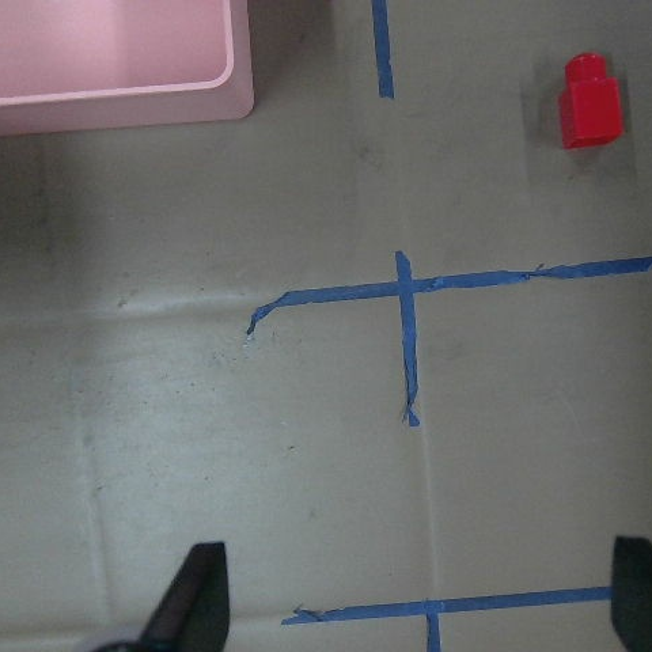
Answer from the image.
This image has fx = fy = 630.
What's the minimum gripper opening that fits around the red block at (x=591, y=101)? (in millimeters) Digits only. 39
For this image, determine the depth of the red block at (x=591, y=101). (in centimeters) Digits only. 41.4
